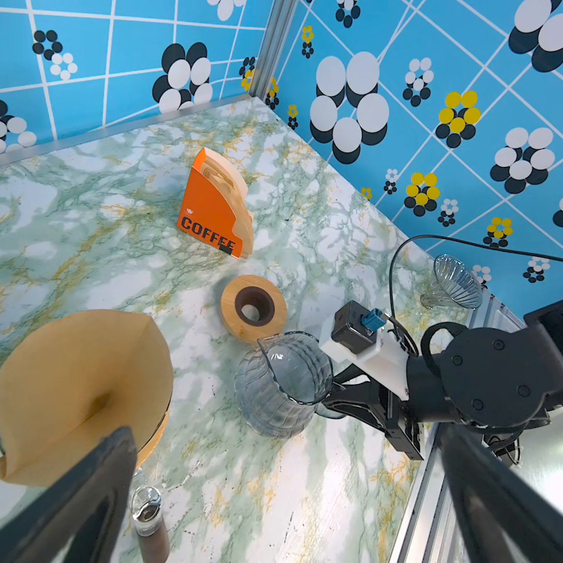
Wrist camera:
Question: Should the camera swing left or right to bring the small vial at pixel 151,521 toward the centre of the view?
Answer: left

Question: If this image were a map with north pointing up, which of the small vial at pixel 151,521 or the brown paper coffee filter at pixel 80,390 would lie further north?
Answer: the brown paper coffee filter

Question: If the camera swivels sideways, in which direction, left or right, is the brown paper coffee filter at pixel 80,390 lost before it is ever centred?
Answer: right

